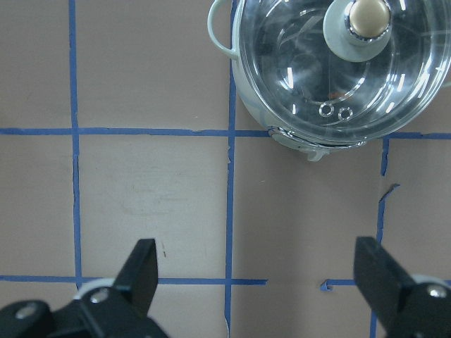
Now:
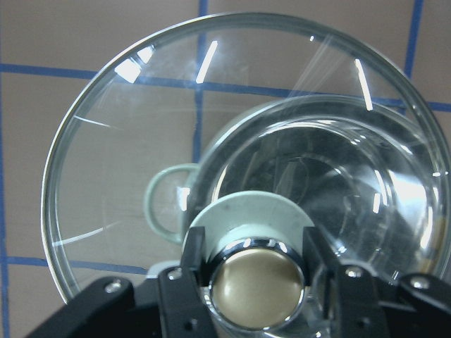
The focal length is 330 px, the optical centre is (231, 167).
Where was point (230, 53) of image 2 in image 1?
out of view
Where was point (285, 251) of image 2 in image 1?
out of view
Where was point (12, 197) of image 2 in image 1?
[82, 76]
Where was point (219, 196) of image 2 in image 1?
out of view
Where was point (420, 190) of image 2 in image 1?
out of view
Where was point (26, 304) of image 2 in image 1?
[95, 170]
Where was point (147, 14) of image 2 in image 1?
out of view
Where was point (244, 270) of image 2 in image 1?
out of view
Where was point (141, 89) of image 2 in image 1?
out of view
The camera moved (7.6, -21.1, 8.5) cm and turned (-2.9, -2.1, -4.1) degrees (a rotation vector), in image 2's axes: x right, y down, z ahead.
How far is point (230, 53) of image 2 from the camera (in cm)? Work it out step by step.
Same point in image 1: out of view, so can't triangulate
Estimated depth ≈ 38.0 cm
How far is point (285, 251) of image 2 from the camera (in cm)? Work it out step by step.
Same point in image 1: out of view, so can't triangulate
Estimated depth ≈ 13.9 cm
